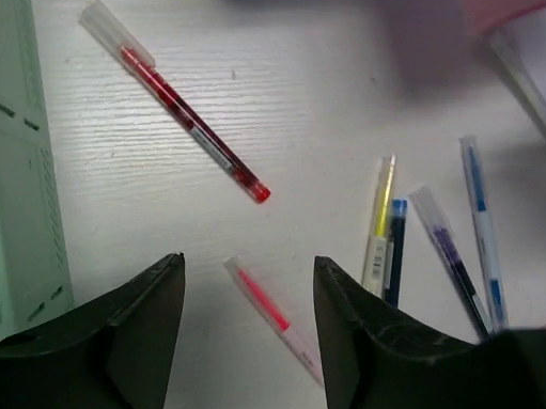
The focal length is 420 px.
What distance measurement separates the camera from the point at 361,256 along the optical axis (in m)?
0.270

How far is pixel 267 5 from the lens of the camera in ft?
0.828

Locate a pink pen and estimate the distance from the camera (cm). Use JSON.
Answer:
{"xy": [276, 317], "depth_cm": 25.1}

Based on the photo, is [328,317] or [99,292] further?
[99,292]

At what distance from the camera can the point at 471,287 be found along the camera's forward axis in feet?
0.939

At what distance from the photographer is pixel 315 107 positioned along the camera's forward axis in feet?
0.857

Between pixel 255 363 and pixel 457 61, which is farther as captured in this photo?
pixel 457 61

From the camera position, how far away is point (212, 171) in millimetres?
244

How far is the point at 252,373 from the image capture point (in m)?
0.252

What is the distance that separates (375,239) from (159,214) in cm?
13.4

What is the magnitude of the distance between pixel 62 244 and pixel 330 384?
0.555 feet

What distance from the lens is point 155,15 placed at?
9.24 inches

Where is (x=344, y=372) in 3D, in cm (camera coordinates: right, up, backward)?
(1.5, -3.5, -8.6)

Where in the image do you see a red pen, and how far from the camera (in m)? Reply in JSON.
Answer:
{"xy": [181, 119], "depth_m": 0.235}

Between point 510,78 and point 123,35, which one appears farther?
point 510,78

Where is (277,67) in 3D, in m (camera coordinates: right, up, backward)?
(0.002, 0.082, -0.254)

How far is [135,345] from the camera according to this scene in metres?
0.092

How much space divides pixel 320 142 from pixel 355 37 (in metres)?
0.071

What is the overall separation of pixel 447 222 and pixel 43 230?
24.4 centimetres

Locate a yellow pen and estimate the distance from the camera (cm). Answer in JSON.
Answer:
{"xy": [383, 215], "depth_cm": 26.9}
